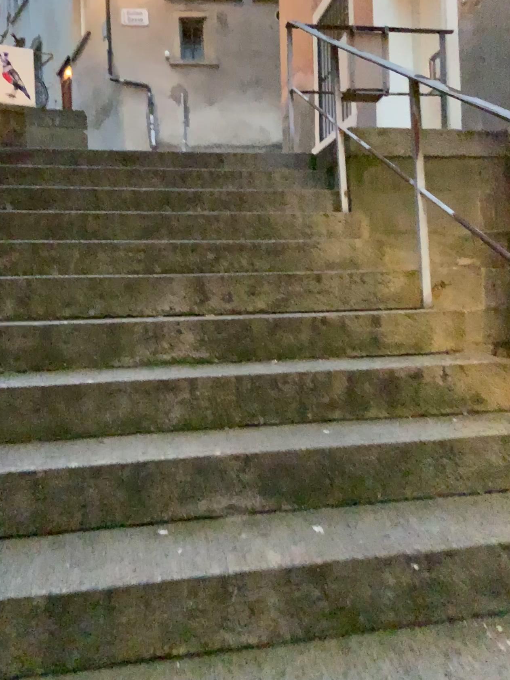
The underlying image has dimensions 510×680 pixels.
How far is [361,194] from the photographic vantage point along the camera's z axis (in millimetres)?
3674

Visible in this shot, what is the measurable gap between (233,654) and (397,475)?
652mm

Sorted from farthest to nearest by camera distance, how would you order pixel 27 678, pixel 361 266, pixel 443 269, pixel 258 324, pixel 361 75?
pixel 361 75 → pixel 443 269 → pixel 361 266 → pixel 258 324 → pixel 27 678

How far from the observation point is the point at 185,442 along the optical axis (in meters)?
1.75

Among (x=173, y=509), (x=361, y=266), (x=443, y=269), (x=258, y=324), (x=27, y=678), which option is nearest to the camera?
(x=27, y=678)

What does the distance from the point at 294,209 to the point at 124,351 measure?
1.62 metres

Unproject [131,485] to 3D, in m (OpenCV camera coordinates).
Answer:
(-0.31, 0.36, 1.59)

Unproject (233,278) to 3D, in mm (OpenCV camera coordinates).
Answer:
(-89, -258, 2705)

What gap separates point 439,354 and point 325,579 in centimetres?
114

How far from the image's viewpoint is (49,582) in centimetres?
129

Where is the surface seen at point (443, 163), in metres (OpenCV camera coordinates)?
(1.12, -1.05, 3.83)

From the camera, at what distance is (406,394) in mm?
2072

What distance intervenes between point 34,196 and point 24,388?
1805mm

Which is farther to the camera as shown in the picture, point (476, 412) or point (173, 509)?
point (476, 412)

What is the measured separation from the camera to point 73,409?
6.15ft

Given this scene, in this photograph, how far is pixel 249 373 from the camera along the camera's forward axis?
2.00 m

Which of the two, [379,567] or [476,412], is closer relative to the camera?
[379,567]

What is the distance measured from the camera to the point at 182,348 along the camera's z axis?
2.21 meters

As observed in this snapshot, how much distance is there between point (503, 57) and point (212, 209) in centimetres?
214

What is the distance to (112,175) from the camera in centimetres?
380

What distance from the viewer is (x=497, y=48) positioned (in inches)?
158

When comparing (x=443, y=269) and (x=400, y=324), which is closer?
(x=400, y=324)

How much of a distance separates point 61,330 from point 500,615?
1.61 m
